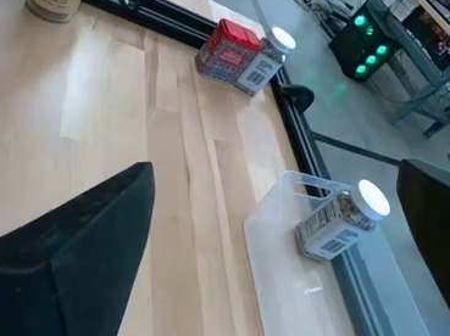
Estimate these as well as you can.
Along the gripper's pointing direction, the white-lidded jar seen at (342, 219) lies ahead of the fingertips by 10.2 inches.
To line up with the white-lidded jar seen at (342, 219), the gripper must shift right.
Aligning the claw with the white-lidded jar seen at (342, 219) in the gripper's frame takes 4.0 inches right and 7.5 inches down.
